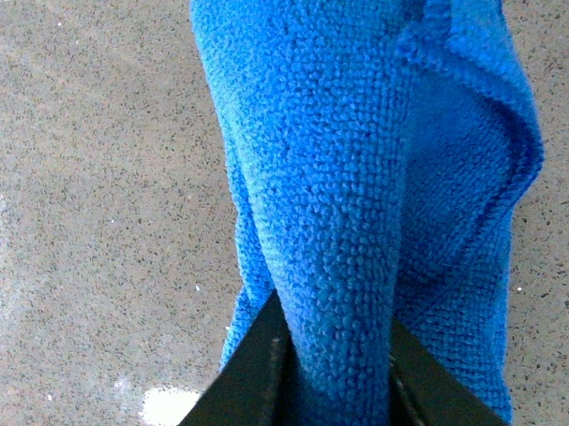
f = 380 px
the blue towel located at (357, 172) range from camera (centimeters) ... 6.6
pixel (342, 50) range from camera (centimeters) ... 7.4
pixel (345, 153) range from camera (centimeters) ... 6.7
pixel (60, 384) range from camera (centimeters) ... 30.4
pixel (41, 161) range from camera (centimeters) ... 32.7
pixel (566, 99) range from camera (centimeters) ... 21.9
